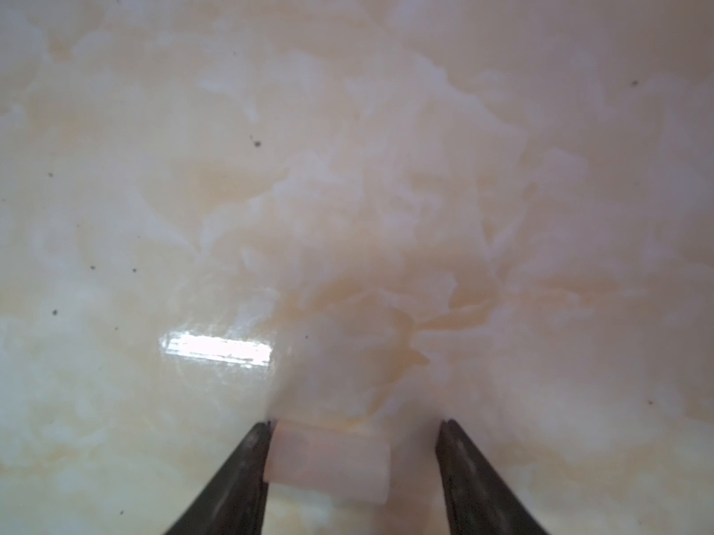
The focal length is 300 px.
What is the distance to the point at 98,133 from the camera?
83mm

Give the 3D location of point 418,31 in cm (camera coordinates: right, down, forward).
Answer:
(1.6, -5.8, 7.9)

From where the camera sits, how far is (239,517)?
70 millimetres

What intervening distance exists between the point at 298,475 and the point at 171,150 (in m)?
0.098

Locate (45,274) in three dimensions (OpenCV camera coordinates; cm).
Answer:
(-9.5, 0.2, 9.0)

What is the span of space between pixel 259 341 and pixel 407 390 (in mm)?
49

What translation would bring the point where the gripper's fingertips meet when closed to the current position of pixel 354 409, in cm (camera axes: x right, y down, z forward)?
(0.2, -0.9, 0.1)

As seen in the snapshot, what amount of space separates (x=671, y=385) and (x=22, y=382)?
0.205 metres

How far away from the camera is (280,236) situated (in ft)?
0.287

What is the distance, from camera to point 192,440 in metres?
0.098

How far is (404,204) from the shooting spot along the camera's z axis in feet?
0.281

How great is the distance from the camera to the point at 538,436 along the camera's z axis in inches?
3.79

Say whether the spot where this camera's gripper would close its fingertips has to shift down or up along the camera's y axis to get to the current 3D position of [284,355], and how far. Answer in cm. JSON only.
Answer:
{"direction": "up", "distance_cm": 2.5}

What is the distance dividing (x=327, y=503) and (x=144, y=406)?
6.8 cm

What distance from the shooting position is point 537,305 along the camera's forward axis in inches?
3.53

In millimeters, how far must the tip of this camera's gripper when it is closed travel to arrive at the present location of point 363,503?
25

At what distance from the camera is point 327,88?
0.081 m

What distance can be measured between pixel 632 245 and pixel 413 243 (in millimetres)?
62

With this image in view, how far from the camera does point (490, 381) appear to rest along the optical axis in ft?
0.307

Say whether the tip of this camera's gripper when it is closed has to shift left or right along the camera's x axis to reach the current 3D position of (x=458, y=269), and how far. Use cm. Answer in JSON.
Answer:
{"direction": "right", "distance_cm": 3.2}

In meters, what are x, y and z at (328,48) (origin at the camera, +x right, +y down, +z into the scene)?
(-0.008, -0.054, 0.079)

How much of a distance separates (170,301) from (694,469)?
17.3cm
